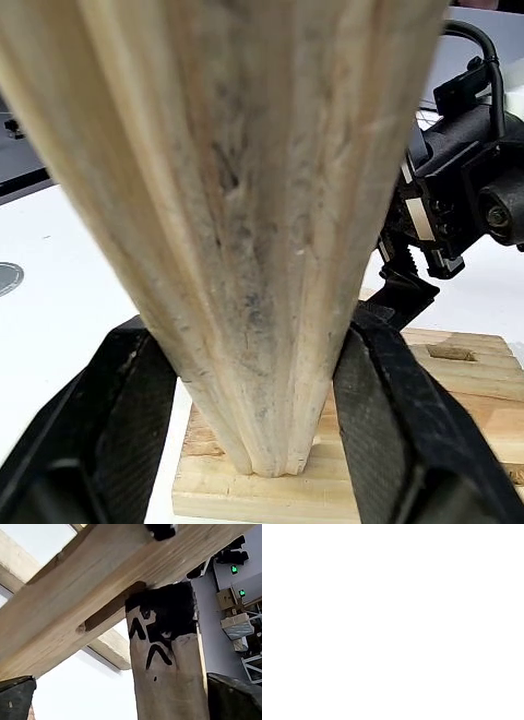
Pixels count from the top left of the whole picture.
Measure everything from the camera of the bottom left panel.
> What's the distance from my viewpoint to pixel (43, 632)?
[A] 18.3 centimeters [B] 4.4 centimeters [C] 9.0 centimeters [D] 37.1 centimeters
[C]
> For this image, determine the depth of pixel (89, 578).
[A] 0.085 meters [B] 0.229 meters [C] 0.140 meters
[A]
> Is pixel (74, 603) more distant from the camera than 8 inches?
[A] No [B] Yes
[A]
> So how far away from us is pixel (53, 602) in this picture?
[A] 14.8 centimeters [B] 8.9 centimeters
[B]
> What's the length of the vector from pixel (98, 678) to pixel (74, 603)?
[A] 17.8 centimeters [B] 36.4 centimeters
[A]
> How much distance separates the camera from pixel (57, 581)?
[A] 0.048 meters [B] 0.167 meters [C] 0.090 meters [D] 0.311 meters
[C]
